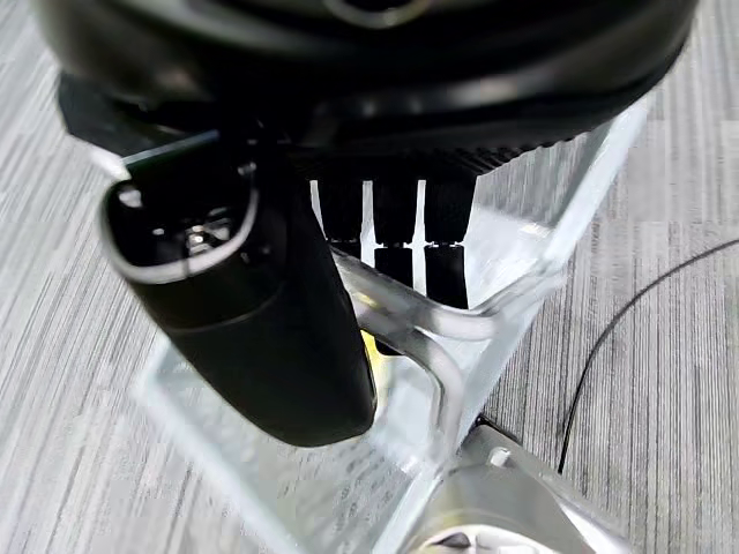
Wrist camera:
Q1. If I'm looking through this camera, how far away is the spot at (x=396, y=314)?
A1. 0.11m

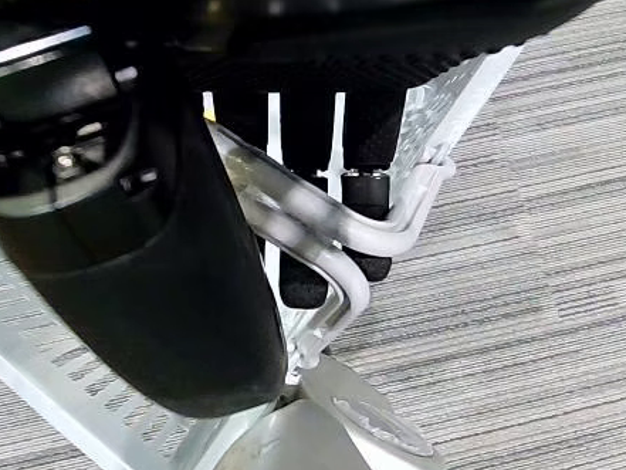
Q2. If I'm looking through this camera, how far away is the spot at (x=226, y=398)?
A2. 0.09m

